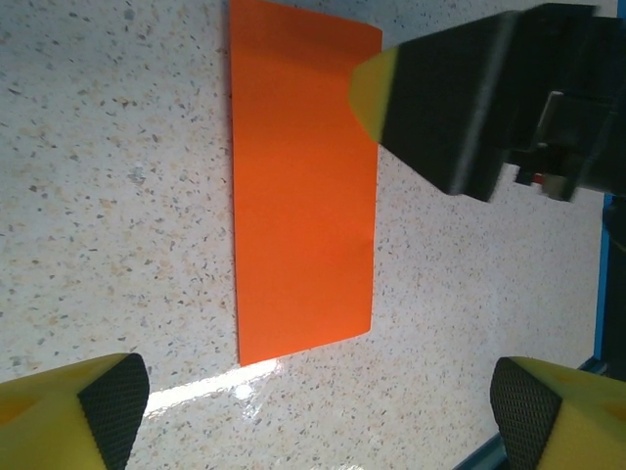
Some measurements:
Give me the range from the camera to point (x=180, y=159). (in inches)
About 7.4 inches
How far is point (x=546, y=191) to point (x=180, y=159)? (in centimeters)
About 16.3 centimeters
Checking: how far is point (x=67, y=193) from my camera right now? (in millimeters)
About 161 millimeters
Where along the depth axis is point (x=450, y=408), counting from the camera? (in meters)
About 0.355 meters
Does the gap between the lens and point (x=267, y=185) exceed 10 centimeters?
Yes
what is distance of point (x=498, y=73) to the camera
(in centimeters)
About 12.2 centimeters
